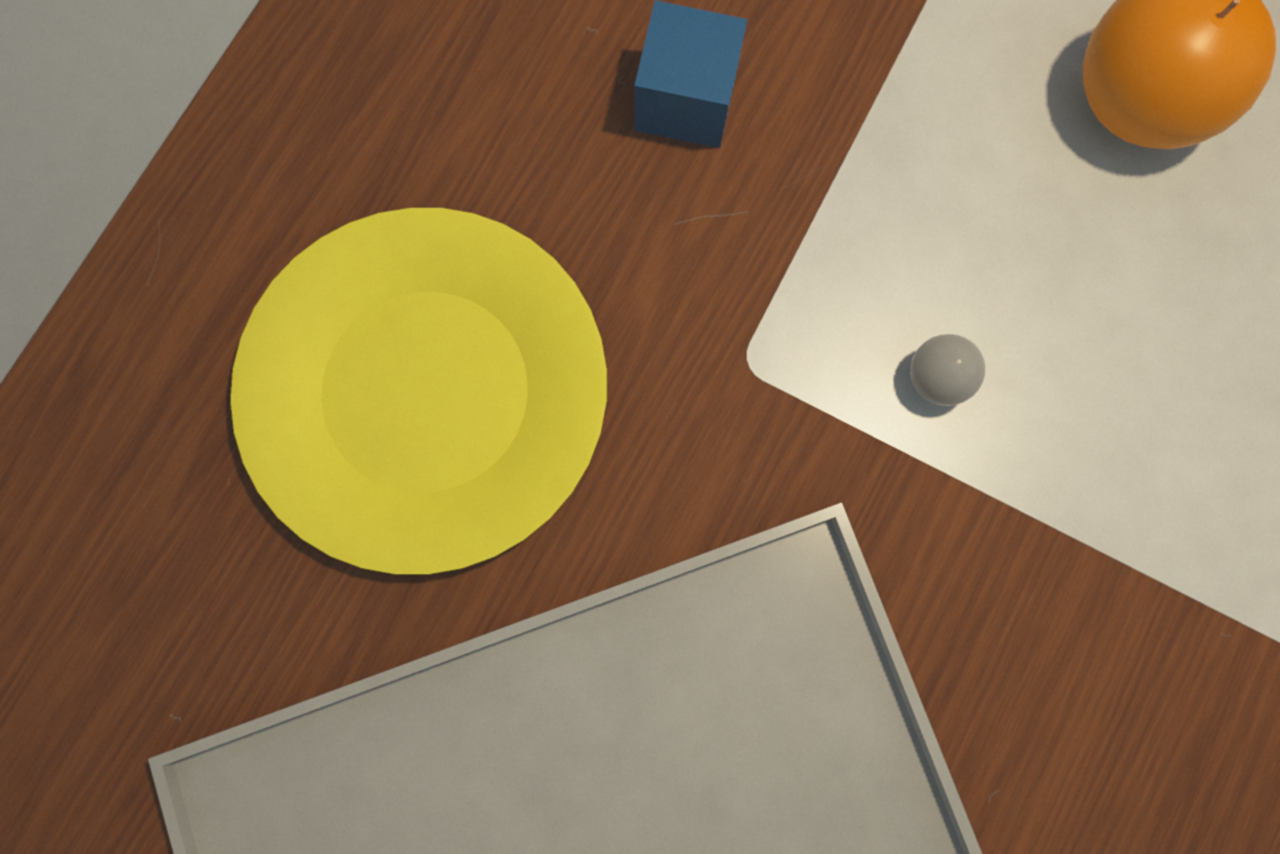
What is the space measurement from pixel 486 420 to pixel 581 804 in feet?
0.546

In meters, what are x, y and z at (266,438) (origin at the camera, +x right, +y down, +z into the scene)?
(-0.160, 0.005, 0.423)

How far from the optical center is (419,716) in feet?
1.356

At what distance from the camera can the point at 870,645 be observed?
42.0 centimetres

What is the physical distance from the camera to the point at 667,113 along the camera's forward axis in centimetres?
44.0

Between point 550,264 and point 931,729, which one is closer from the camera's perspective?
point 931,729

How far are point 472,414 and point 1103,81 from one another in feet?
1.014

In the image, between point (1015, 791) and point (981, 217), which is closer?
point (1015, 791)

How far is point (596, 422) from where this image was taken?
1.389 feet

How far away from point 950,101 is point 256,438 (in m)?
0.351

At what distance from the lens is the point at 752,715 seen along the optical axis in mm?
415

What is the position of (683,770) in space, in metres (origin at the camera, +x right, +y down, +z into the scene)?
(0.018, 0.143, 0.411)

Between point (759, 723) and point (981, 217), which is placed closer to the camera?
point (759, 723)

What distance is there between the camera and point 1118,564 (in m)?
0.430

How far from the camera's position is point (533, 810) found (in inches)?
16.04

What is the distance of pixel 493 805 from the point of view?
408 mm

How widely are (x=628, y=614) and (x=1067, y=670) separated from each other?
189 millimetres
